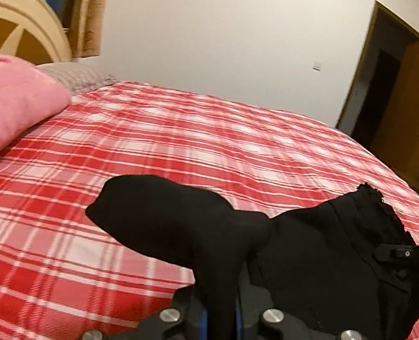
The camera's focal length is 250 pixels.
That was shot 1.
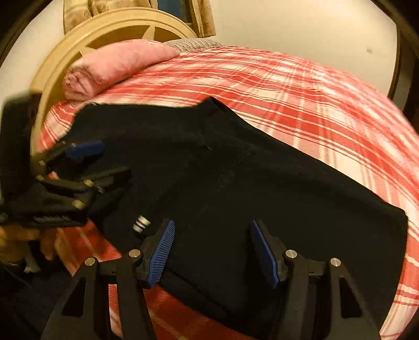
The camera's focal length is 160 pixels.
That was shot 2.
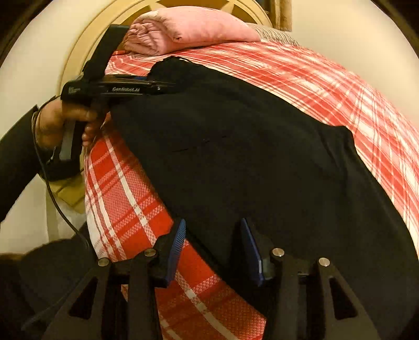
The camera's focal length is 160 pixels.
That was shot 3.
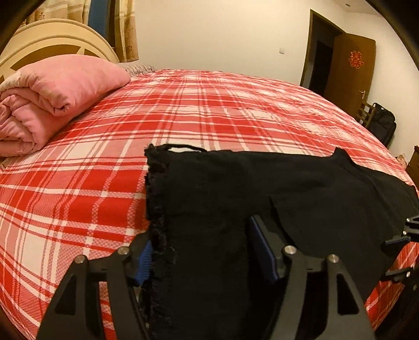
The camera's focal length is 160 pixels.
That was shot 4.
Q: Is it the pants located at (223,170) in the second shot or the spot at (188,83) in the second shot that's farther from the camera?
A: spot at (188,83) in the second shot
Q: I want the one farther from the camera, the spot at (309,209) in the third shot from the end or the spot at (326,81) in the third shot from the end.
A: spot at (326,81) in the third shot from the end
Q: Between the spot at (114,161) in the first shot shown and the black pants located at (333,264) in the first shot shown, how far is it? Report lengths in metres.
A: 0.430
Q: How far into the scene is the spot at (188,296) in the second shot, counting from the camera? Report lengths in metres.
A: 0.095
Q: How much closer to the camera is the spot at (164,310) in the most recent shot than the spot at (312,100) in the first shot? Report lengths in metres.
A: 2.272
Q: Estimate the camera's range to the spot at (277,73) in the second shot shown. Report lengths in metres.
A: 0.418
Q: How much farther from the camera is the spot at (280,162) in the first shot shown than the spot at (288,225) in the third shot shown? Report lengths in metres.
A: 0.588
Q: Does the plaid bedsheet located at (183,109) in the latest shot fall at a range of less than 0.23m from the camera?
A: no
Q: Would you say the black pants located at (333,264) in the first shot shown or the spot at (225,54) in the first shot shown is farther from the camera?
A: spot at (225,54) in the first shot shown
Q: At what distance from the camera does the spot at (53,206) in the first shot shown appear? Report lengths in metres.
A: 0.318
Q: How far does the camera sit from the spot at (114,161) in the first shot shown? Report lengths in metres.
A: 0.481
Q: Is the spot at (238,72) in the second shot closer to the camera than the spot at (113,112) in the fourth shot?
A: no
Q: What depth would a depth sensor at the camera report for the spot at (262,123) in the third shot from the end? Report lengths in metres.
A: 0.226
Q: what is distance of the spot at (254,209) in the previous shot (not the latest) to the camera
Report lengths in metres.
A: 0.120
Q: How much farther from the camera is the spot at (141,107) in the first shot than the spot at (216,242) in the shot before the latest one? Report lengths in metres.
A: 0.764
